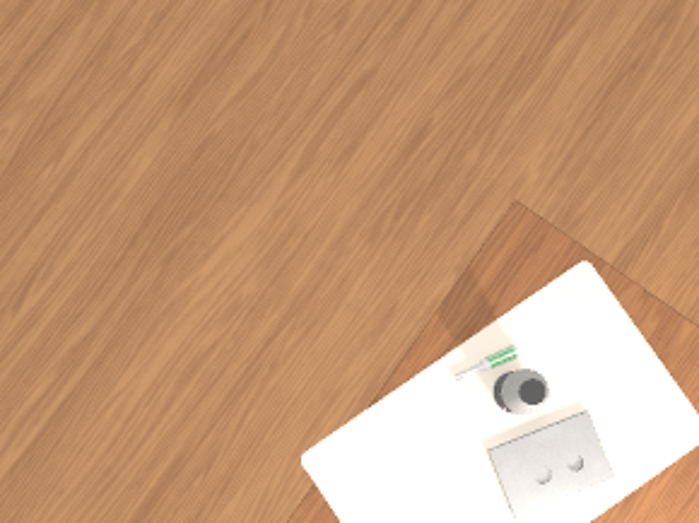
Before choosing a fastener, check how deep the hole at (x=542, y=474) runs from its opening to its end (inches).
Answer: 0.2
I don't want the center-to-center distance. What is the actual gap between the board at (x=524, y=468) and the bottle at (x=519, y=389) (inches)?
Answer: 1.2
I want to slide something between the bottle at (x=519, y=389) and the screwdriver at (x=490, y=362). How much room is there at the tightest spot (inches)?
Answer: 0.5
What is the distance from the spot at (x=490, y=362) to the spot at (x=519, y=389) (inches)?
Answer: 6.2
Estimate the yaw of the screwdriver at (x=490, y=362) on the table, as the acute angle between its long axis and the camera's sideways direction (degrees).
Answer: 23
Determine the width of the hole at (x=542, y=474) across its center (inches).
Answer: 0.9
